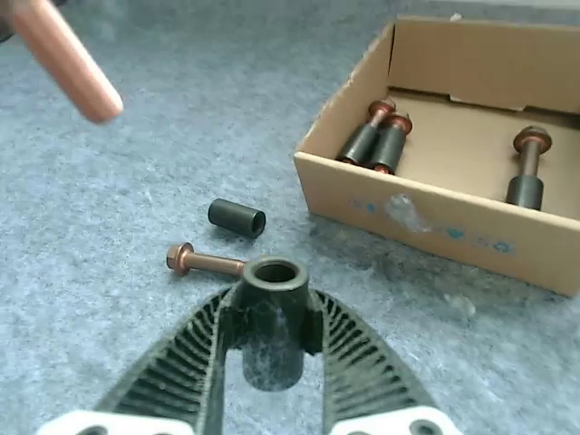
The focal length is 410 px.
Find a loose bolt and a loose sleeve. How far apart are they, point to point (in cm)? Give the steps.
Loose bolt: pixel (204, 261), depth ≈ 24.4 cm
Loose sleeve: pixel (236, 218), depth ≈ 25.4 cm
Gap in the image plane ≈ 3.1 cm
Depth gap = 25.4 - 24.4 = 1.0 cm
Straight-line distance = √(gap in the image plane² + depth gap²) = √(3.1² + 1.0²) = 3.3 cm
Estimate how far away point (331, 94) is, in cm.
34.2
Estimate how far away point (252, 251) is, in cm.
25.4
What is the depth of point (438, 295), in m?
0.214
